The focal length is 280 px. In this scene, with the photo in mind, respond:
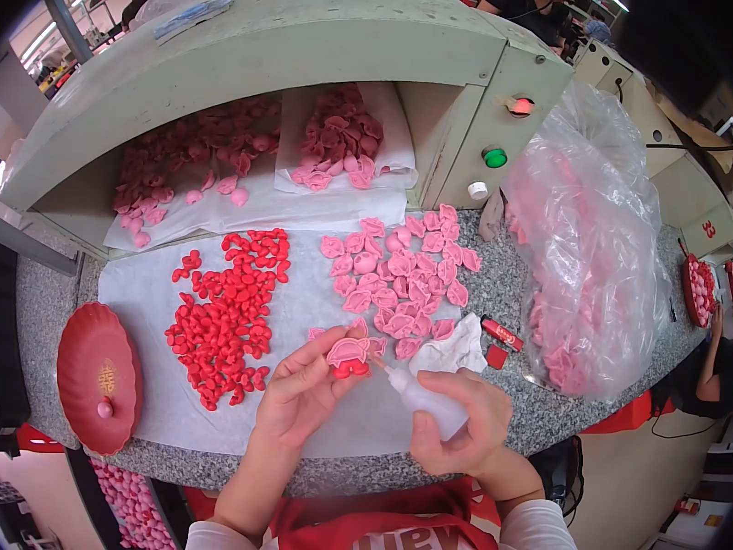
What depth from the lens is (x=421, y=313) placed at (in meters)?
0.339

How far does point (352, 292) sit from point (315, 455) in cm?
21.4

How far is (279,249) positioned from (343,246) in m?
0.087

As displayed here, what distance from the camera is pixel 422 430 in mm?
167

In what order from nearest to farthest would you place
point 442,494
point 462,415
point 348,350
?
point 462,415, point 348,350, point 442,494

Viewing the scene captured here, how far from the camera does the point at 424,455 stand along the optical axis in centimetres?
15.9

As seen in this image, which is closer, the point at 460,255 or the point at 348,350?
the point at 348,350

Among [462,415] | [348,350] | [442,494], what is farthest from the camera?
[442,494]

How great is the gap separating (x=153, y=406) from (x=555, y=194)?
0.606 m

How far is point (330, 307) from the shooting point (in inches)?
13.91

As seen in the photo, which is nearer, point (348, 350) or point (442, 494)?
point (348, 350)

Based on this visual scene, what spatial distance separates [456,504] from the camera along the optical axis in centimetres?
34.5

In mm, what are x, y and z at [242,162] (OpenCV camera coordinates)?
(-192, -181, 388)

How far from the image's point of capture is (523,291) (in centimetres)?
38.1

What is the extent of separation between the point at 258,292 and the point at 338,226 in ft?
0.465

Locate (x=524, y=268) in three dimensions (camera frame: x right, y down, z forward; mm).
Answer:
(248, -15, 393)

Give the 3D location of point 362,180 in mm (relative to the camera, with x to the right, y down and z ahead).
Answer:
(-5, -136, 388)

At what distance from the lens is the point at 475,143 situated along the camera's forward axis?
270 mm

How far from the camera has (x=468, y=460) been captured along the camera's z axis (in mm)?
160

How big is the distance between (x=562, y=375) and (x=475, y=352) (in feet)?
0.536

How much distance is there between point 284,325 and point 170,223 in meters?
0.258

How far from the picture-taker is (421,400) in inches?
7.06
